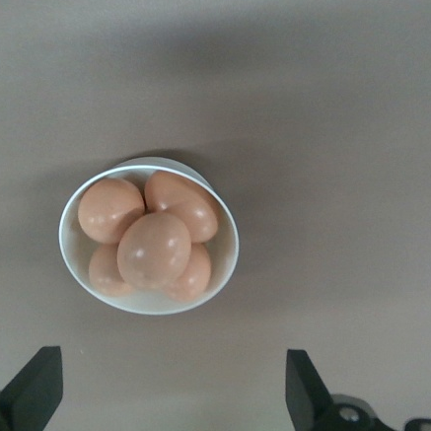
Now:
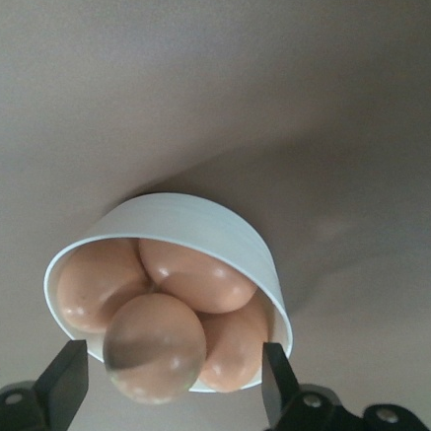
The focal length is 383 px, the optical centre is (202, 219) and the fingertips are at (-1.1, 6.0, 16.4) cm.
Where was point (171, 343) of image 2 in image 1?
[173, 245]
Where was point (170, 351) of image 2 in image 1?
[172, 250]
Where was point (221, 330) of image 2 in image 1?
[193, 253]
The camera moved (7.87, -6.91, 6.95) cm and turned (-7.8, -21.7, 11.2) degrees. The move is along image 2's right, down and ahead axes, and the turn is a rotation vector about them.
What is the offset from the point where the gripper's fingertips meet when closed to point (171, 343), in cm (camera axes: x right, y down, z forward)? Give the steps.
In image 1: (173, 245)
Lens distortion: small
With the camera's turn undone = (173, 245) rotated by (7.8, 21.7, -11.2) degrees = (322, 183)
Disparity in y = 183 - 343 = -160 px
Pixels from centre = 183 - 219 = -36 px
Depth = (focal length × move down - pixels from centre × move ahead) / disparity = (383 × (-6.91) - (-36) × 6.95) / (-160) = (-2646.53 - (-250.2)) / (-160) = -2396.33 / (-160) = 15.0 cm
Right of the camera = (x - centre x) × depth / focal length = (171 - 202) × 15.0 / 383 = -1.2 cm
Down from the camera = (y - centre y) × depth / focal length = (343 - 219) × 15.0 / 383 = 4.9 cm
Offset = (right, down, depth) - fingertips = (-1.2, 4.9, 15.0) - (-1.1, 6.0, 16.4) = (-0.1, -1.1, -1.4) cm
Between the fingers? maybe
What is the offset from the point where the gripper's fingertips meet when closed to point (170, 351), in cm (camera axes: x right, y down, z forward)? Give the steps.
In image 1: (172, 250)
Lens distortion: small
With the camera's turn undone = (172, 250) rotated by (7.8, 21.7, -11.2) degrees = (322, 188)
Disparity in y = 188 - 351 = -163 px
Pixels from centre = 188 - 219 = -31 px
Depth = (focal length × move down - pixels from centre × move ahead) / disparity = (383 × (-6.91) - (-31) × 6.95) / (-163) = (-2646.53 - (-215.45)) / (-163) = -2431.08 / (-163) = 14.9 cm
Right of the camera = (x - centre x) × depth / focal length = (170 - 202) × 14.9 / 383 = -1.2 cm
Down from the camera = (y - centre y) × depth / focal length = (351 - 219) × 14.9 / 383 = 5.1 cm
Offset = (right, down, depth) - fingertips = (-1.2, 5.1, 14.9) - (-1.1, 6.0, 16.4) = (-0.1, -0.9, -1.5) cm
Between the fingers? yes
